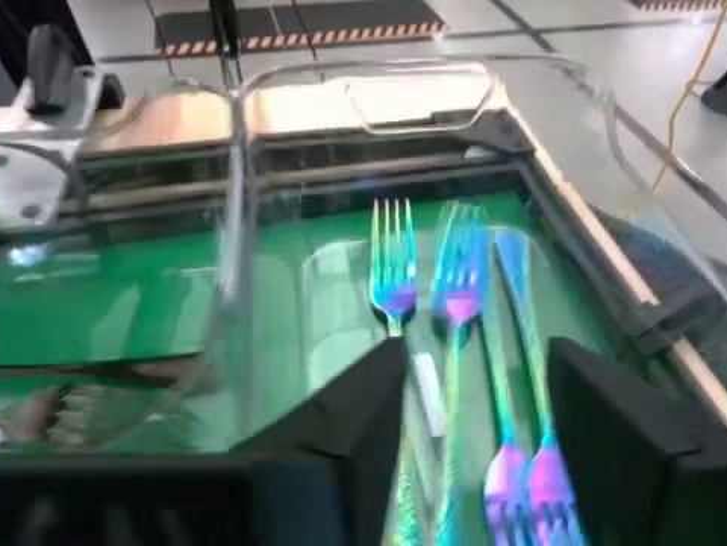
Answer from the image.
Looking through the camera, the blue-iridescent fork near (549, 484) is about two hundred four millimetres away.
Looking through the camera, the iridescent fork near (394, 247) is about two hundred ninety millimetres away.
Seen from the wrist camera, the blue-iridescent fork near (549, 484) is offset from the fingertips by forty millimetres right.
